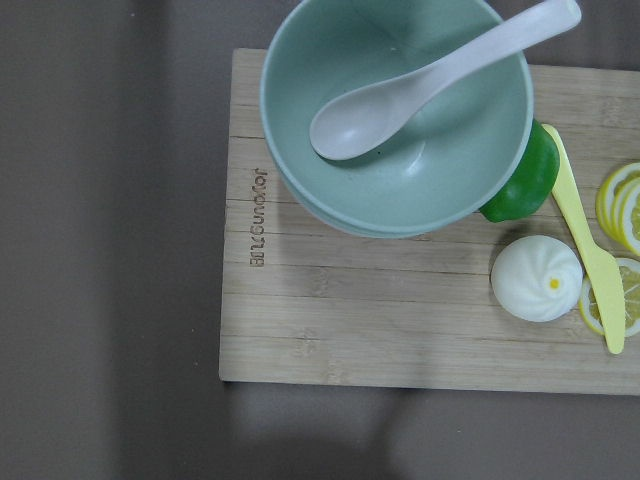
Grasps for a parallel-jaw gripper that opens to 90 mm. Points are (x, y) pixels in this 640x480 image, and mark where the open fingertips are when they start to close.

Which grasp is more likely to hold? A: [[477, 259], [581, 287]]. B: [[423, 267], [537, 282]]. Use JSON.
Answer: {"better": "A", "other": "finger_hits_object"}

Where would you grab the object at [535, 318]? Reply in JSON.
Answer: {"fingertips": [[515, 332], [541, 221]]}

